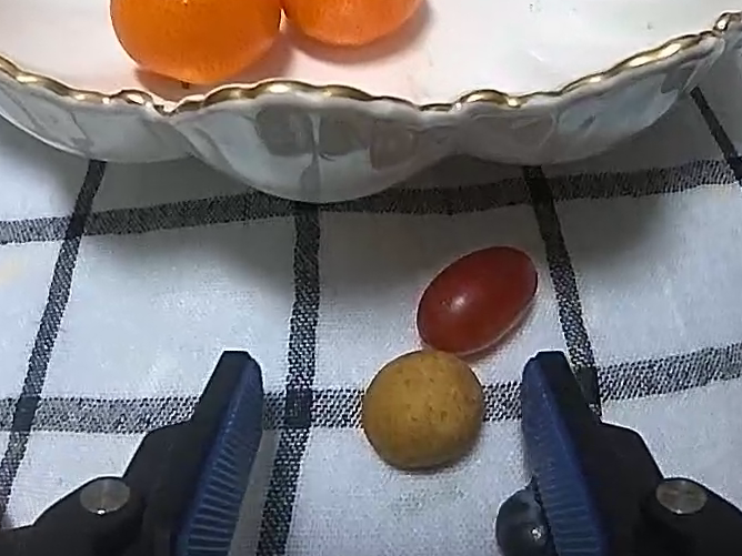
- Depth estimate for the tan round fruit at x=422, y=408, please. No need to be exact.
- roughly 0.12 m
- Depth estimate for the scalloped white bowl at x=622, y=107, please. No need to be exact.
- roughly 0.12 m
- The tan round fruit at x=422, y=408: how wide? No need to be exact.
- roughly 0.02 m
